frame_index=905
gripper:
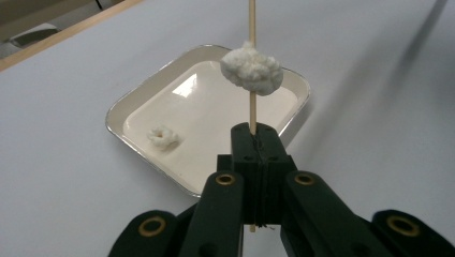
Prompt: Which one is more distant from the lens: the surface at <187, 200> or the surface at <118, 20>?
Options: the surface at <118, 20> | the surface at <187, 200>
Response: the surface at <118, 20>

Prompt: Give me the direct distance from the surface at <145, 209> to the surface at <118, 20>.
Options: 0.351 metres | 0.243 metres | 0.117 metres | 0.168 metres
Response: 0.351 metres

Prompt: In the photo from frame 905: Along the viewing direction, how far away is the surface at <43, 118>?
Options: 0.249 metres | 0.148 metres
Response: 0.249 metres

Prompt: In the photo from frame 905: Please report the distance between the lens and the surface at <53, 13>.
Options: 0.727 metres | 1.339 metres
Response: 1.339 metres

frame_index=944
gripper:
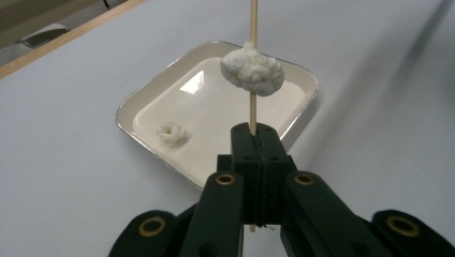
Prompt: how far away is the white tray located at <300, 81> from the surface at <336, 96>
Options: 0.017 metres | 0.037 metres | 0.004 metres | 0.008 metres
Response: 0.037 metres

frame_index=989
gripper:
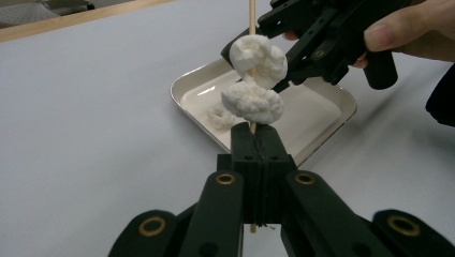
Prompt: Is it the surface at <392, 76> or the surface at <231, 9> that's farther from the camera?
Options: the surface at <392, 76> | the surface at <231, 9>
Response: the surface at <231, 9>

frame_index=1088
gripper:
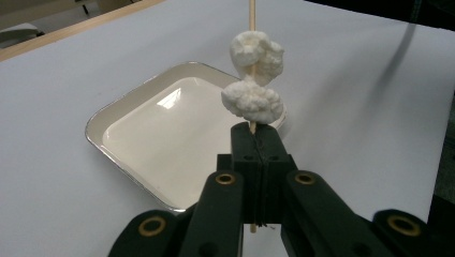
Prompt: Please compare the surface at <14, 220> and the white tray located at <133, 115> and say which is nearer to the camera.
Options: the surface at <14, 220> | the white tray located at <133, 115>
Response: the surface at <14, 220>

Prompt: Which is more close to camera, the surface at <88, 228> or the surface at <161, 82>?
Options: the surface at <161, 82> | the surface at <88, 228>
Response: the surface at <88, 228>

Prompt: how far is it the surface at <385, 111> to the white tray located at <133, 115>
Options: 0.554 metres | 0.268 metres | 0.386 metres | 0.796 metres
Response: 0.268 metres

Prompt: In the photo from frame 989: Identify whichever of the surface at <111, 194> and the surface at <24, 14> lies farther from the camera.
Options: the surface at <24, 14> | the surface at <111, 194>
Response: the surface at <24, 14>

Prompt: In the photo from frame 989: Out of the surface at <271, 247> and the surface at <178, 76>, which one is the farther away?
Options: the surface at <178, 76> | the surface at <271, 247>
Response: the surface at <178, 76>

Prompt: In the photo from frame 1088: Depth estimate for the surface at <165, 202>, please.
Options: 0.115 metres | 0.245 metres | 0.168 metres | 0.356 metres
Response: 0.168 metres

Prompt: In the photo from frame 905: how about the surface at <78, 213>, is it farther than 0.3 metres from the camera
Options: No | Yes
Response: No

